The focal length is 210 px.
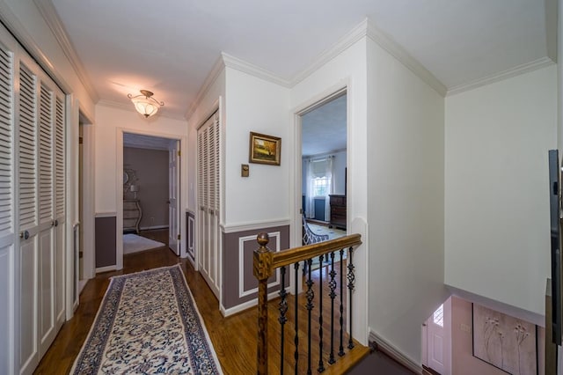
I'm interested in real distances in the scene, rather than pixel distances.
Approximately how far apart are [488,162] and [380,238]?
6.07 ft

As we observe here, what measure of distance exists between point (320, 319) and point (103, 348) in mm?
1705

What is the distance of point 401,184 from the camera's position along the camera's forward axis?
1978 mm

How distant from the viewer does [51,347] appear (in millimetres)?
1620

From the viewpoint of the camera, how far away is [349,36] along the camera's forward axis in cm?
168

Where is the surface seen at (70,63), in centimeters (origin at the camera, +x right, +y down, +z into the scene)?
(-203, -119, 198)

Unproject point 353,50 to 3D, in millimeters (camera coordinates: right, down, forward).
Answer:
(595, -1135, 1707)

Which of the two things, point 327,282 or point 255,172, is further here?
point 327,282

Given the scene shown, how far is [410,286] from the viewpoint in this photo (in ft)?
6.88

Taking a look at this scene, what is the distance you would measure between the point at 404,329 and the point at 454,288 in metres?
1.23

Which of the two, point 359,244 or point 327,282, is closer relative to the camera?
point 359,244

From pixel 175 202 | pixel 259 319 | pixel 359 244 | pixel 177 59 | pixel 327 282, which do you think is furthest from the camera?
pixel 175 202

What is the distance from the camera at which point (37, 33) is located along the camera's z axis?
1.39m

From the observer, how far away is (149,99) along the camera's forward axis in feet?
8.58

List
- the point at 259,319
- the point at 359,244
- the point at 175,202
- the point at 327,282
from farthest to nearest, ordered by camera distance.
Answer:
the point at 175,202, the point at 327,282, the point at 359,244, the point at 259,319

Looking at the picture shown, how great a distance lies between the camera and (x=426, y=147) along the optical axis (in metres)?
2.35

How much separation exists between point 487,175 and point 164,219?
731cm

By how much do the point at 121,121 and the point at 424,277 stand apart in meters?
4.63

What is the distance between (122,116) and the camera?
10.4ft

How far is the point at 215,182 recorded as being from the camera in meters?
2.37

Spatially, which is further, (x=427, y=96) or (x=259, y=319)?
(x=427, y=96)

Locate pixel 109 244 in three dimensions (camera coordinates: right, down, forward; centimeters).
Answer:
(-257, 85, 307)

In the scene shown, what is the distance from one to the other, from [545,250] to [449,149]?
1369mm
